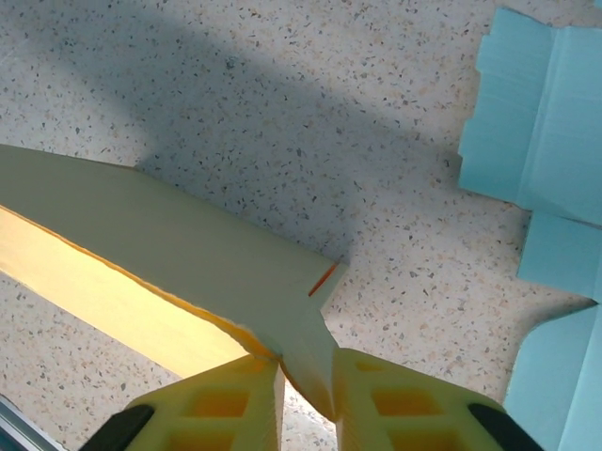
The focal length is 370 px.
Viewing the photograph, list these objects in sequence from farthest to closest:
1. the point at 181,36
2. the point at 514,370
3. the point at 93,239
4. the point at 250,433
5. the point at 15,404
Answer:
the point at 15,404 → the point at 181,36 → the point at 514,370 → the point at 93,239 → the point at 250,433

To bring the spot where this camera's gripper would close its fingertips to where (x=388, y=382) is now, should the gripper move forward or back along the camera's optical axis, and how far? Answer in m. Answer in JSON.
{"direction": "back", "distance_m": 0.022}

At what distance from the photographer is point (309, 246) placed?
22.0cm

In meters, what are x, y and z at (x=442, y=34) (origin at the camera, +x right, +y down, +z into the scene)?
(0.079, -0.110, 0.206)

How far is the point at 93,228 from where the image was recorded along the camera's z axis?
0.126 m

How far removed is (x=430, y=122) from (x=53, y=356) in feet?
0.952

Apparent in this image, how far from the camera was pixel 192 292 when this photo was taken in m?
0.101

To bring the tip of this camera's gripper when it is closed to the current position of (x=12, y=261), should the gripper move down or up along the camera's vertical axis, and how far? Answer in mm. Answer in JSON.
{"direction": "up", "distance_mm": 22}

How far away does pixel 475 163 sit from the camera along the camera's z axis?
0.617 ft

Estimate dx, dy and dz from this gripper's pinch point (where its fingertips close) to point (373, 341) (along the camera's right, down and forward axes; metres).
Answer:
(0.040, 0.030, 0.120)

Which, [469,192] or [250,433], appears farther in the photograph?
[469,192]

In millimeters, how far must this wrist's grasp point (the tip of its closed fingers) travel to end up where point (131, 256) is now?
65

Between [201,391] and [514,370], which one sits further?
[514,370]

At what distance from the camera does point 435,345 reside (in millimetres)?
207

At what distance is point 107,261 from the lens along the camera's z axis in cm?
11.0

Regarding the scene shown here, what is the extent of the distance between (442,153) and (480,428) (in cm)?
17.5

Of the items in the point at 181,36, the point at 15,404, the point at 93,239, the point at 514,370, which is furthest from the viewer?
the point at 15,404

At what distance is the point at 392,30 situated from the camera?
211 mm

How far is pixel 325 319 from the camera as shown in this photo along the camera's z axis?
217 millimetres

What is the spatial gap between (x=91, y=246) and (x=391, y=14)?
20.0 centimetres

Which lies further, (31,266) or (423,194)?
(423,194)

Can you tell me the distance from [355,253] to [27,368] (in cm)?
24.3

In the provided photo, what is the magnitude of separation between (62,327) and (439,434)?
0.271 m

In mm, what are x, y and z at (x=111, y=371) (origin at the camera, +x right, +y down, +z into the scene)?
(-128, 95, 244)

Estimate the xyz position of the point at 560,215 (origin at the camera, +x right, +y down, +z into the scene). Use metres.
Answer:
(0.137, -0.007, 0.193)

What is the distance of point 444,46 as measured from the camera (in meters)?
0.206
